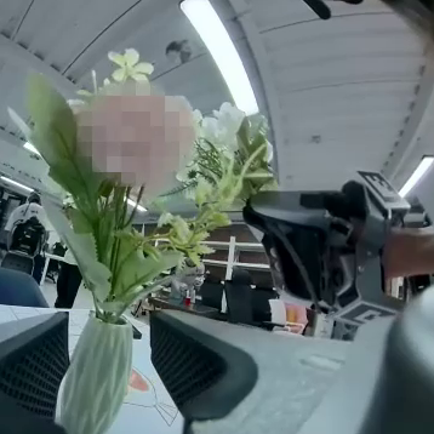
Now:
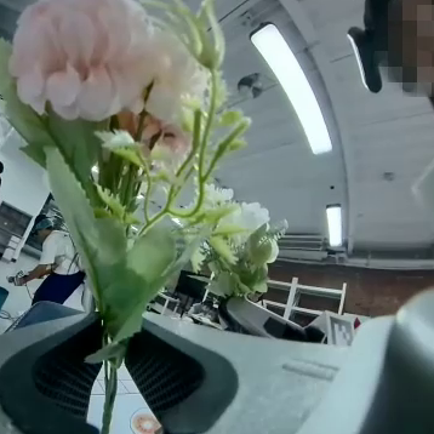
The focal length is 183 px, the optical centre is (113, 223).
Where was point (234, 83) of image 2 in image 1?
[163, 48]
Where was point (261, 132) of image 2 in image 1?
[191, 101]
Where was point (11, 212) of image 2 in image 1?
out of view
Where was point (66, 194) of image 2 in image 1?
moved
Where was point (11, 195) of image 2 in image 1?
out of view
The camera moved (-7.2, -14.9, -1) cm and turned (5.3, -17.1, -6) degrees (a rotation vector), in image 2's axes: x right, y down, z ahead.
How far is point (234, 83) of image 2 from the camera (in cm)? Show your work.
Match in image 1: (163, 48)
Lens distortion: too large to triangulate
Depth by eye ≈ 130.7 cm
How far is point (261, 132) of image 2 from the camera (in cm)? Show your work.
Match in image 1: (191, 101)
Lens distortion: too large to triangulate
Depth by eye ≈ 163.2 cm
